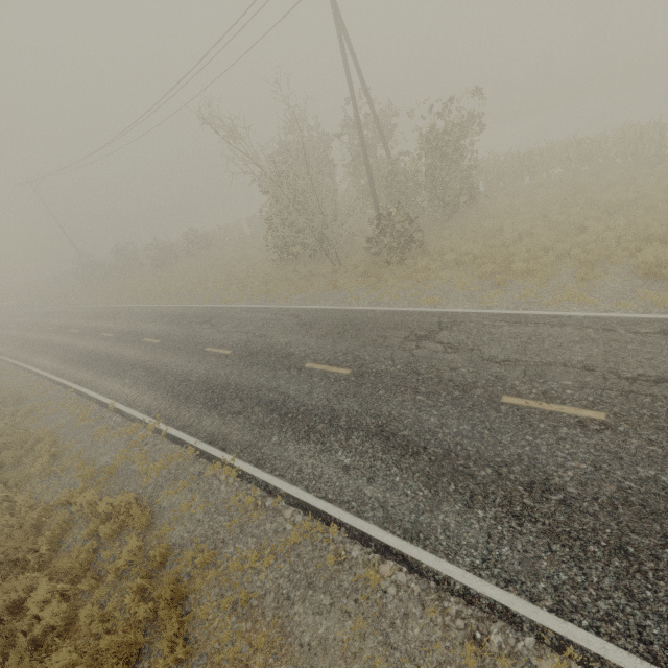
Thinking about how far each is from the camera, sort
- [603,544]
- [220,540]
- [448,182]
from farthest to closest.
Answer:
1. [448,182]
2. [220,540]
3. [603,544]

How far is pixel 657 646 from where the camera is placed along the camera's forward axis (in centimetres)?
390

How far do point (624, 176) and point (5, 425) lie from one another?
29123 millimetres

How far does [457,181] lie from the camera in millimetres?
16438

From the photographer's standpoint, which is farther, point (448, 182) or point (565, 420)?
point (448, 182)

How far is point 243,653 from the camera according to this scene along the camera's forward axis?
5.23 metres

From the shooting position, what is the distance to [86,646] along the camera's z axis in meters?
6.32

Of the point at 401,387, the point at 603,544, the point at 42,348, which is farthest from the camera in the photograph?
the point at 42,348

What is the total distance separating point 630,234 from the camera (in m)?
10.9

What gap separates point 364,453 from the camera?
7.38m

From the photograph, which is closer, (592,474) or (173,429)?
(592,474)

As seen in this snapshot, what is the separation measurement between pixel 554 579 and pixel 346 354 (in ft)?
23.5

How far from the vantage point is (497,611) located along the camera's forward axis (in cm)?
467

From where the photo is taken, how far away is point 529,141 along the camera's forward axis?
1158 inches

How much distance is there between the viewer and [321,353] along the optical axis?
11.2 meters

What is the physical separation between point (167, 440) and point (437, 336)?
891cm

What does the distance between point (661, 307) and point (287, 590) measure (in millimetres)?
10604

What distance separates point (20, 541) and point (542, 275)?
55.2 feet

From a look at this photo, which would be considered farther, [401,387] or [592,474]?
[401,387]

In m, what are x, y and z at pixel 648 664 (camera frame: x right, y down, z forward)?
(3.61, 3.79, 3.83)

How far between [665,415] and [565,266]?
6.65m
